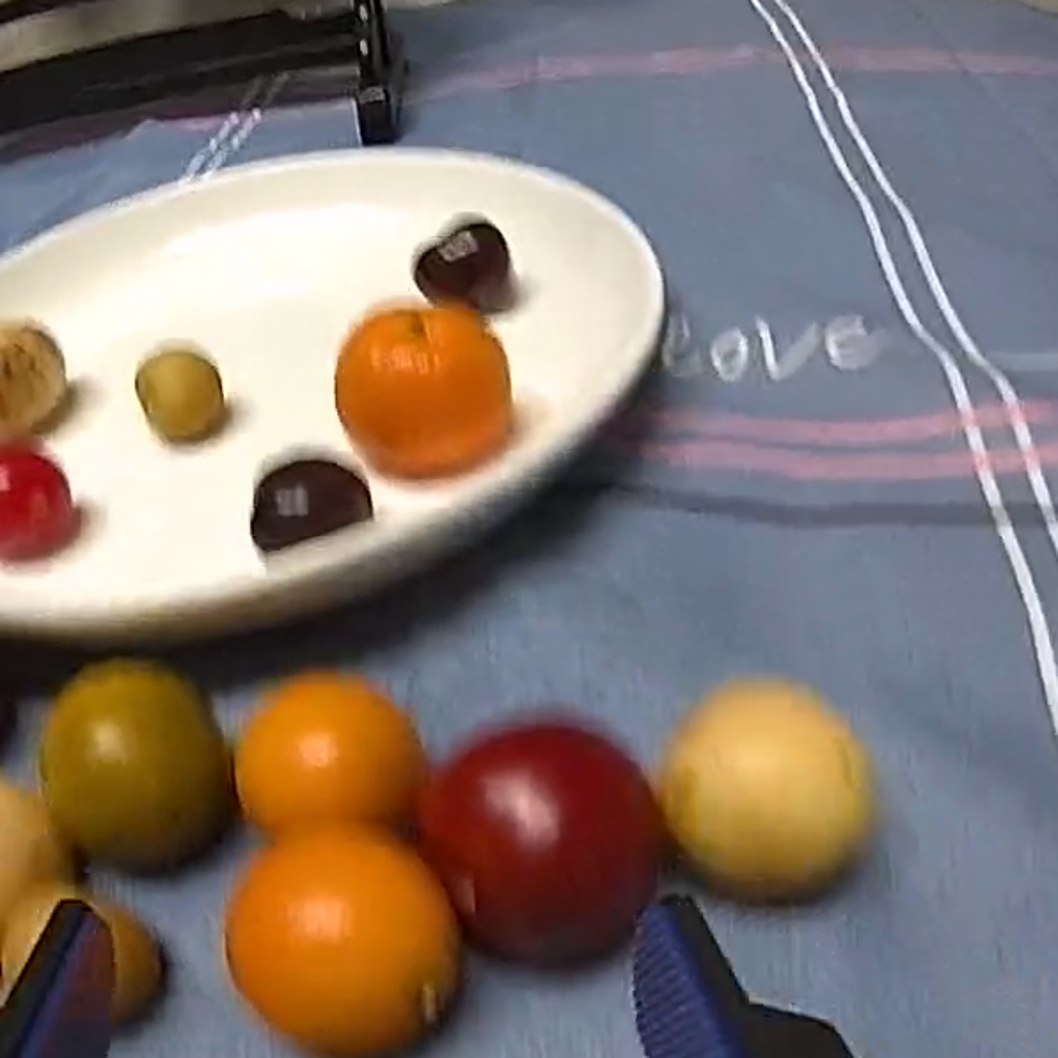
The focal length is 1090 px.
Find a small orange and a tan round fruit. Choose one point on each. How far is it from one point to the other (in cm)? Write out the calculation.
Small orange: pixel (339, 923), depth ≈ 16.7 cm
Tan round fruit: pixel (764, 771), depth ≈ 17.1 cm
Gap across the image ≈ 7.3 cm
Depth gap = 17.1 - 16.7 = 0.4 cm
Total distance = √(gap across the image² + depth gap²) = √(7.3² + 0.4²) = 7.3 cm
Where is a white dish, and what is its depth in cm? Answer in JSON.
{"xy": [251, 267], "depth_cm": 38.9}
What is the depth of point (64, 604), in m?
0.227
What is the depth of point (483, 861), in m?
0.172
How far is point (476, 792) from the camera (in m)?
0.176
